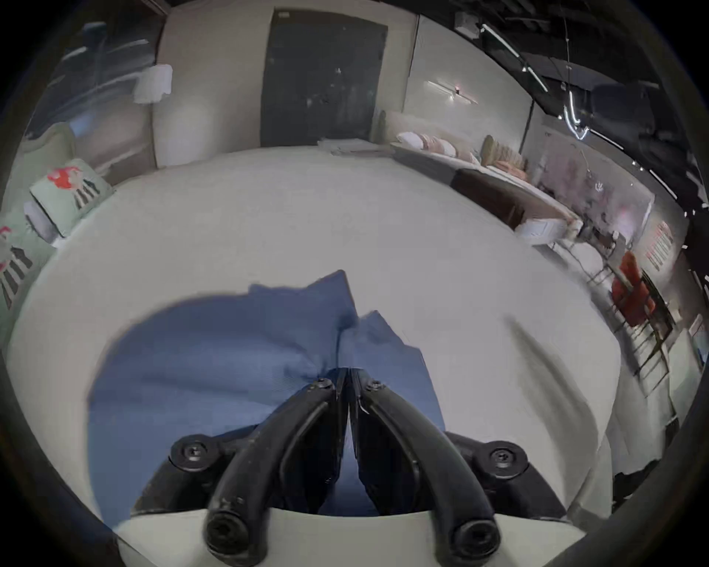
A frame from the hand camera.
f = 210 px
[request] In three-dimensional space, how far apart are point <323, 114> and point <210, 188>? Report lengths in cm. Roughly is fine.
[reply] 246 centimetres
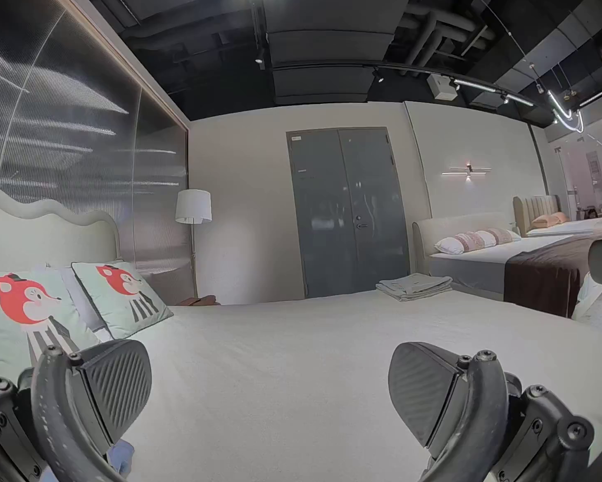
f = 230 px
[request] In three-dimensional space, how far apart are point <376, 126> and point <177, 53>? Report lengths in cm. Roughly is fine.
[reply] 312 centimetres
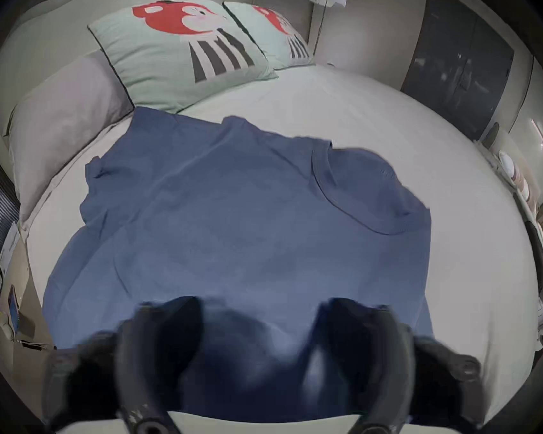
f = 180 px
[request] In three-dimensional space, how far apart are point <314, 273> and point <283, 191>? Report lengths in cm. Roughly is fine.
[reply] 9 centimetres
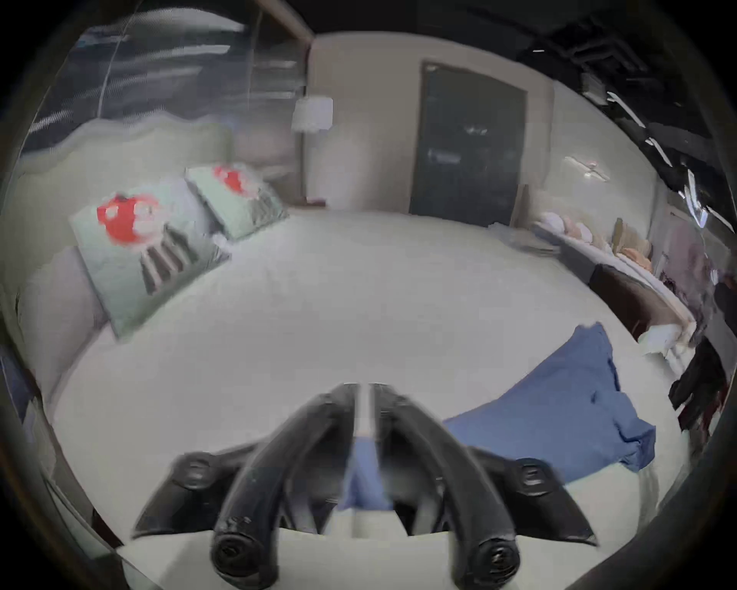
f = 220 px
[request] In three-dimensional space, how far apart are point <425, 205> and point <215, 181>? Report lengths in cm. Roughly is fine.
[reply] 244 centimetres
